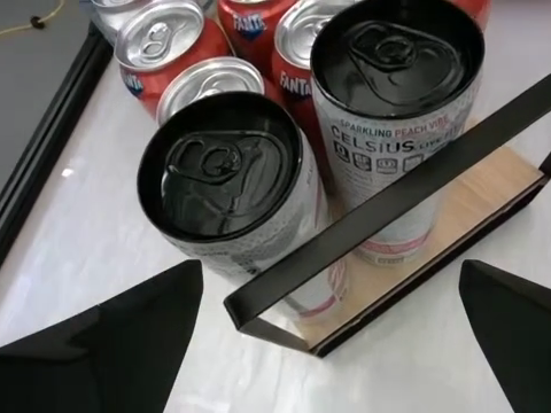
What's the hand-relative offset to the red can at (x=169, y=39), in cm? Answer: left by 7.8 / up by 7.4 / forward by 12.2
Distance, please: fingertips to the red canned beverage at (x=219, y=75). In cm, please. Digits only. Answer: 11.7
